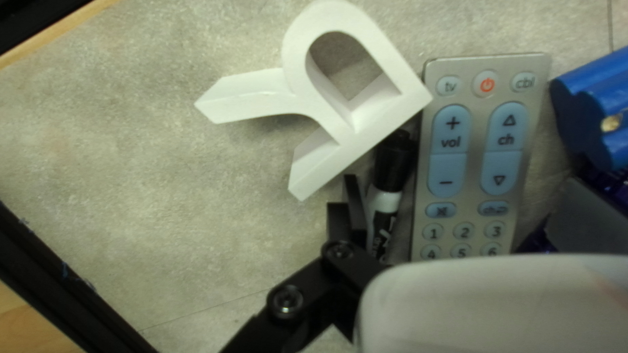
Based on this photo, what's the distance between the silver remote @ (480, 150) and the black-and-white marker @ (386, 196)?
A) 1 inch
B) 9 inches
C) 2 inches
D) 4 inches
Answer: C)
From where this photo was taken, how far away is the surface at (264, 335)?
A) 4 inches
B) 5 inches
C) 2 inches
D) 8 inches
Answer: A)
Looking at this photo, what's the depth of the surface at (200, 64)?
A) 20 inches
B) 6 inches
C) 14 inches
D) 9 inches
Answer: B)
What's the distance from my viewpoint to the black-and-white marker @ (386, 196)?
A) 12 inches
B) 4 inches
C) 7 inches
D) 21 inches
Answer: C)
is the surface at (602, 23) further away than 9 inches from cam
A) No
B) Yes
Answer: A)
How far away does the silver remote @ (480, 150) sit from the point where this was shot?
A) 6 inches
B) 11 inches
Answer: A)
